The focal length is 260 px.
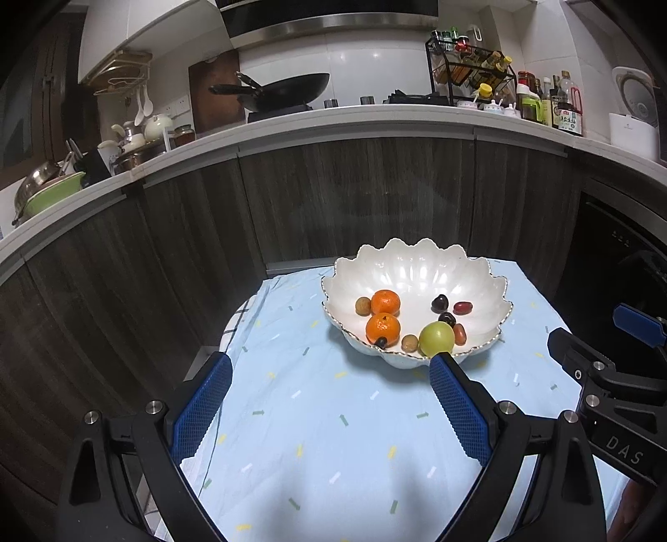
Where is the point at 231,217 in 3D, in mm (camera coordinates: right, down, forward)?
(-268, -178, 644)

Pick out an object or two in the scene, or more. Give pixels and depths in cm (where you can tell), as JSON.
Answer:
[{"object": "wok", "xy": [283, 89], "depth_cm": 60.6}, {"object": "light blue cloth", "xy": [333, 437], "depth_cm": 24.4}, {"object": "white scalloped bowl", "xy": [417, 267], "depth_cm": 45.7}, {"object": "spice rack", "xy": [471, 70]}, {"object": "green round fruit", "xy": [436, 339], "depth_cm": 29.1}]

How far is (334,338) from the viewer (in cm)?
37.3

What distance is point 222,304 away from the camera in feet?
2.675

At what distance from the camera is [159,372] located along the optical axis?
66.8 cm

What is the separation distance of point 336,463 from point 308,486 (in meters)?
0.039

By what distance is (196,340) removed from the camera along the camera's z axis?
91.0 cm

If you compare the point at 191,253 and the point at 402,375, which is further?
the point at 191,253

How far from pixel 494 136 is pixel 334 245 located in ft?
1.717

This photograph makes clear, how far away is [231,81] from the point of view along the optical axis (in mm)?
824

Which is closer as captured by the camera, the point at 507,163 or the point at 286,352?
the point at 286,352

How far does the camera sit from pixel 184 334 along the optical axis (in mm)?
842

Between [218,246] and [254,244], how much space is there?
0.115 meters

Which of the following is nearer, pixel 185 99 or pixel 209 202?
pixel 209 202

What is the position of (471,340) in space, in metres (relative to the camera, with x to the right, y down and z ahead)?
(0.196, 0.080, 0.313)

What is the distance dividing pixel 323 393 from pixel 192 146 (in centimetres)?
62.8

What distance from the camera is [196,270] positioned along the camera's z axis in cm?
74.3

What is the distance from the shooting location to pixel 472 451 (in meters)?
0.064
